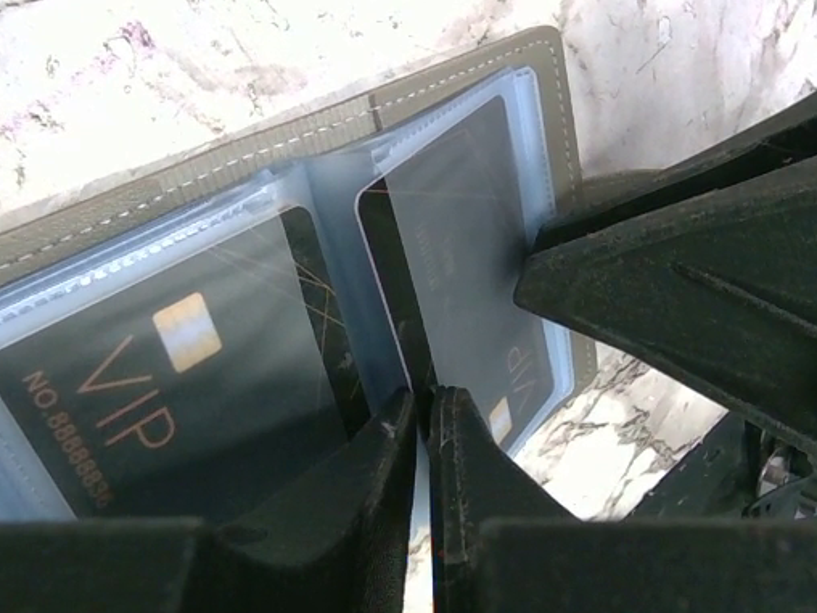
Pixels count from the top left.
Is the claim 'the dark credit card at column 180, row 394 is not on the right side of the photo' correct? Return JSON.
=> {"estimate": "yes"}
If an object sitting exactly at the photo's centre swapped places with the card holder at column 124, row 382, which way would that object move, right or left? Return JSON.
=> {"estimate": "left"}
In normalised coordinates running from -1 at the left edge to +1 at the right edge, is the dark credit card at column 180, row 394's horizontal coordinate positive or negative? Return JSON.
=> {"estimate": "negative"}
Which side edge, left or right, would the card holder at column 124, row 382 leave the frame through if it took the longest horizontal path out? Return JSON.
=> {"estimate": "right"}
